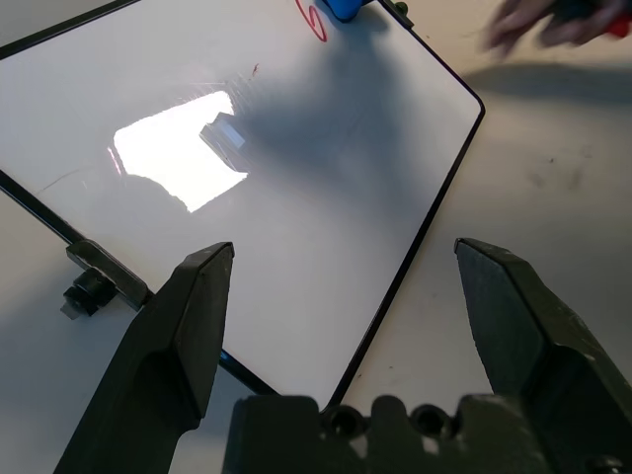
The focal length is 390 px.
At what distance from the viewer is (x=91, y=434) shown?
0.06 m

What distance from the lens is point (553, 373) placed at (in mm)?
76

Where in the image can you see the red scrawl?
(311, 19)

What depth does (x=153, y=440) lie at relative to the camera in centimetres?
7.4

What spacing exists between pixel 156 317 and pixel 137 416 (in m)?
0.02

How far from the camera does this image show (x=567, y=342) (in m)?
0.07

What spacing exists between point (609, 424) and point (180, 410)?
0.266ft

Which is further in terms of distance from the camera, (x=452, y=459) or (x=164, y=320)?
(x=164, y=320)

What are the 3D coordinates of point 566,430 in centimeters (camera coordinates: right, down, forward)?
(4.8, 3.6, 7.4)

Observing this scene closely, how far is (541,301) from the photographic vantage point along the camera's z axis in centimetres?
8.4

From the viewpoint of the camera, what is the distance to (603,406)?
0.07 metres

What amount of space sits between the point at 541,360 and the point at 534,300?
14 mm

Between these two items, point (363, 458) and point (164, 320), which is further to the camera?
point (164, 320)

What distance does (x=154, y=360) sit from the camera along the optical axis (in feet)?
0.24

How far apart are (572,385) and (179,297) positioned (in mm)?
82

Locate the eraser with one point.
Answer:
[346, 9]

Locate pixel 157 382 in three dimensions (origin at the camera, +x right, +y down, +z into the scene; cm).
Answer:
(-3.1, 2.8, 7.6)

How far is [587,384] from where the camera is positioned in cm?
7.0
